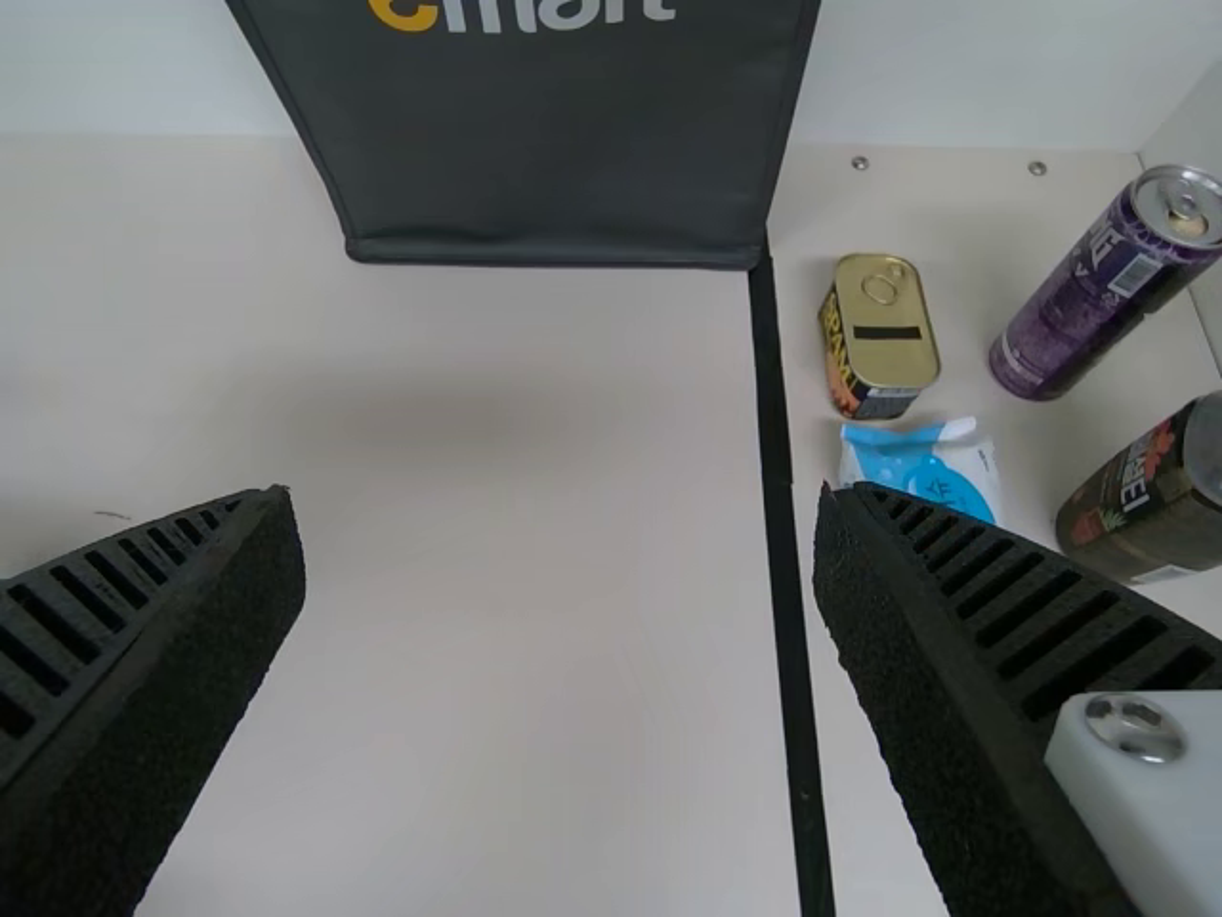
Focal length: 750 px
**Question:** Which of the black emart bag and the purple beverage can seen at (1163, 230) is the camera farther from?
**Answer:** the black emart bag

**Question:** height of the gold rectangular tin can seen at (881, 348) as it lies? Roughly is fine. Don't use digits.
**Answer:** five centimetres

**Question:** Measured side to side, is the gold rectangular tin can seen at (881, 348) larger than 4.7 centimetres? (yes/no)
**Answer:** yes

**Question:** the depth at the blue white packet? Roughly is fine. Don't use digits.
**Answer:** forty-two centimetres

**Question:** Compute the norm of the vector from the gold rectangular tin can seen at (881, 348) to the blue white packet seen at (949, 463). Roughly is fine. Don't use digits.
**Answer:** eight centimetres

